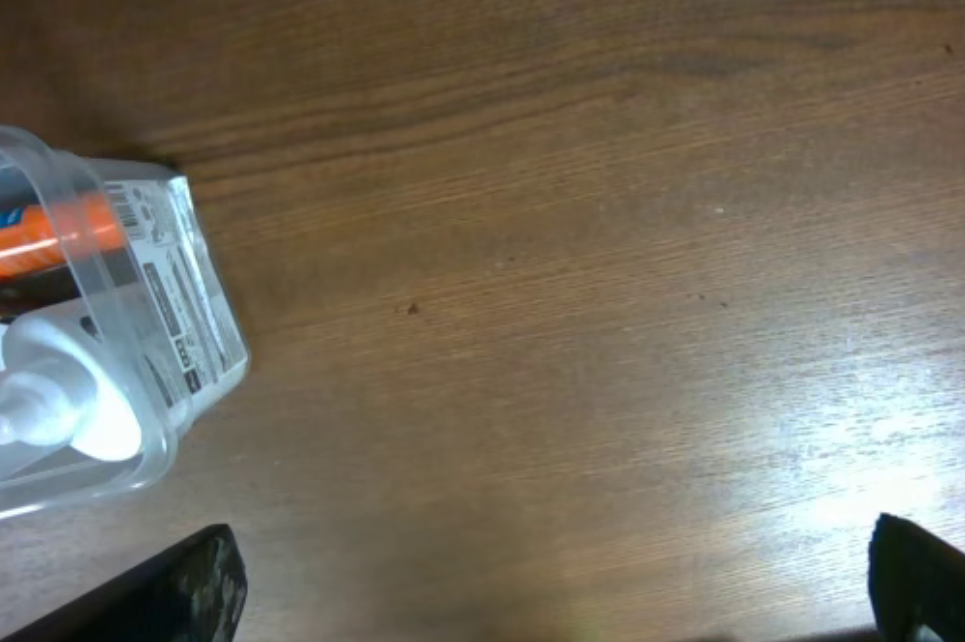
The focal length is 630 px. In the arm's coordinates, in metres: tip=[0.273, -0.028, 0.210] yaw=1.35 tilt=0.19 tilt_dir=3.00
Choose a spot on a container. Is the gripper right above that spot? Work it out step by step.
Container: pixel (62, 233)
Where the gripper would land: (541, 294)
Offset right in the picture ≈ -0.157 m
Offset up in the picture ≈ 0.038 m
Picture right, in the arm's axes = (cos(yaw), sin(yaw)) = (cos(1.35), sin(1.35)) = (0.219, 0.976)
Picture up, in the arm's axes = (-sin(yaw), cos(yaw)) = (-0.976, 0.219)
Move = offset right × picture right + offset up × picture up = -0.157 × (0.219, 0.976) + 0.038 × (-0.976, 0.219) = (-0.071, -0.145) m
Target = tip + move = (0.273, -0.028) + (-0.071, -0.145) = (0.202, -0.173) m
Distance to move = √((-0.071)² + (-0.145)²) = 0.161 m
Lined up (within 0.02 m)? 0.161 ≥ 0.02, so no
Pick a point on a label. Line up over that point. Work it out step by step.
Label: pixel (182, 285)
Where the gripper would land: (541, 294)
Offset right in the picture ≈ -0.151 m
Offset up in the picture ≈ 0.011 m
Picture right, in the arm's axes = (cos(yaw), sin(yaw)) = (cos(1.35), sin(1.35)) = (0.219, 0.976)
Picture up, in the arm's axes = (-sin(yaw), cos(yaw)) = (-0.976, 0.219)
Move = offset right × picture right + offset up × picture up = -0.151 × (0.219, 0.976) + 0.011 × (-0.976, 0.219) = (-0.044, -0.145) m
Target = tip + move = (0.273, -0.028) + (-0.044, -0.145) = (0.229, -0.173) m
Distance to move = √((-0.044)² + (-0.145)²) = 0.152 m
Lined up before the move (within 0.02 m)? 0.152 ≥ 0.02, so no
